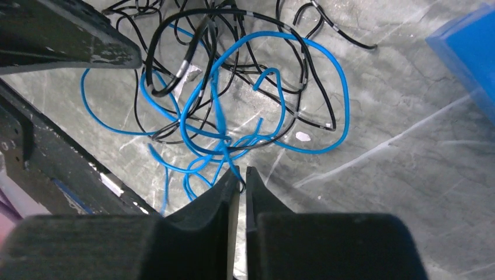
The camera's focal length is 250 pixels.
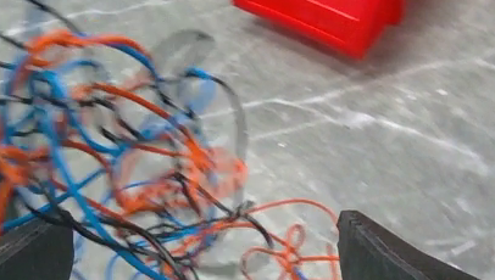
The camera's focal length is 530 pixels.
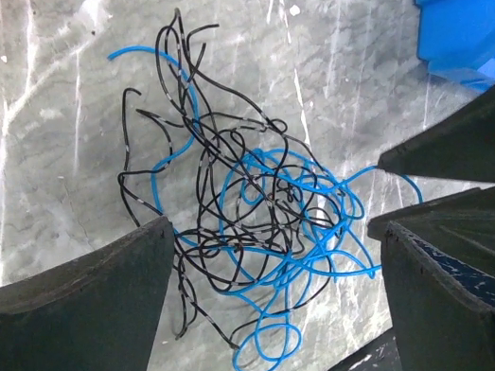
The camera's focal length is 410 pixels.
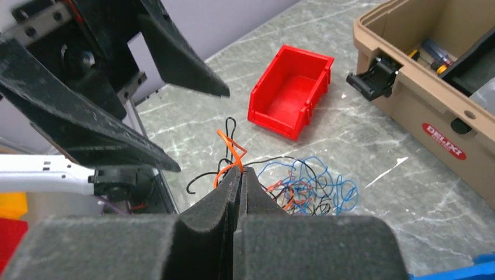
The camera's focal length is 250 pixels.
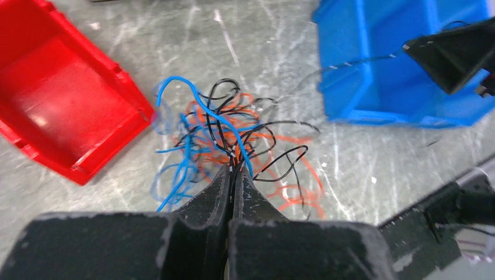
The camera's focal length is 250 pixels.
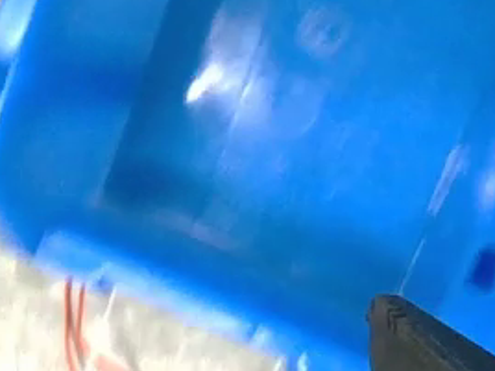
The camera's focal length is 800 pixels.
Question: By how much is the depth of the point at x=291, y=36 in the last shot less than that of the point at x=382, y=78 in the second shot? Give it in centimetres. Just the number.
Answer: 8.7

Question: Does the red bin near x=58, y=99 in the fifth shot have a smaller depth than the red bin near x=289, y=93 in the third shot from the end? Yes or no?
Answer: Yes.

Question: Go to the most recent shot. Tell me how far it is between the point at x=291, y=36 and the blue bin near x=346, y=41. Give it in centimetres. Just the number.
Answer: 2.1

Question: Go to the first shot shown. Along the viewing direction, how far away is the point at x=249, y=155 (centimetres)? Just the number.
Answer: 16.1

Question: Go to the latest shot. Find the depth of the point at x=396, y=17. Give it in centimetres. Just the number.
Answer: 30.6

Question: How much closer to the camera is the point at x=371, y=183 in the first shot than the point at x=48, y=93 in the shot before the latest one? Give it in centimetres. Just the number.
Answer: 17.6

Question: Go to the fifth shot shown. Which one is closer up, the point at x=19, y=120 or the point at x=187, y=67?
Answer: point at x=19, y=120

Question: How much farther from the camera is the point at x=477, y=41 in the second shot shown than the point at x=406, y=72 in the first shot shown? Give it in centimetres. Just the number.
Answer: 28.6

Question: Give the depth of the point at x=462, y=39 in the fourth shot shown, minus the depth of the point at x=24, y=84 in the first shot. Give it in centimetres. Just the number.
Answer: 23.1

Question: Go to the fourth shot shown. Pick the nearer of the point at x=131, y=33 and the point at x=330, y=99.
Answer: point at x=131, y=33

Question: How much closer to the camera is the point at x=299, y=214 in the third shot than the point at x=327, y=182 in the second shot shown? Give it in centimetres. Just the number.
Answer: 9.6

